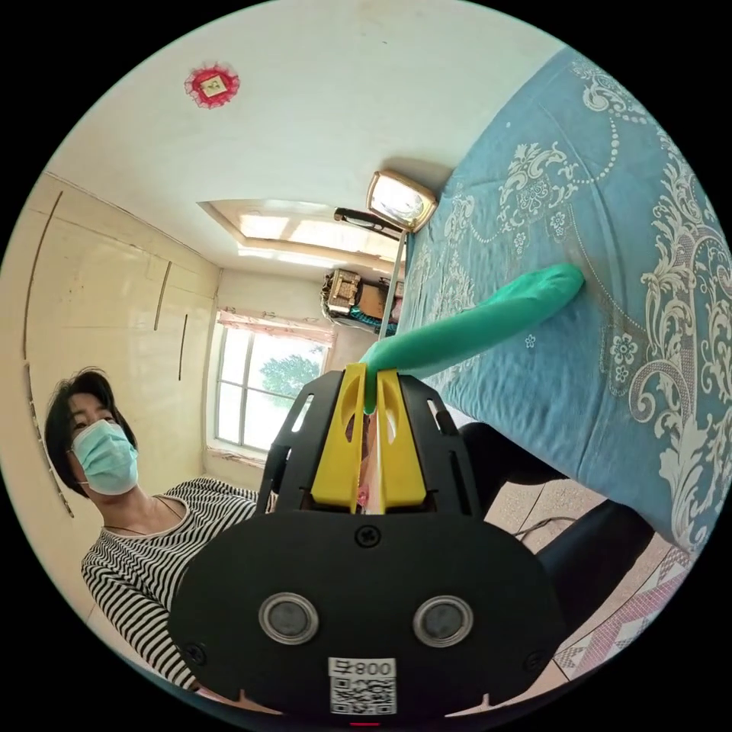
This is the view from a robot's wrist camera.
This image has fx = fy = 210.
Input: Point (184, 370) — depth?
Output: 10.2 ft
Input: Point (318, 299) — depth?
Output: 12.0 ft
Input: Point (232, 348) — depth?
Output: 13.3 ft
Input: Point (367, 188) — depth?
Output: 3.7 ft
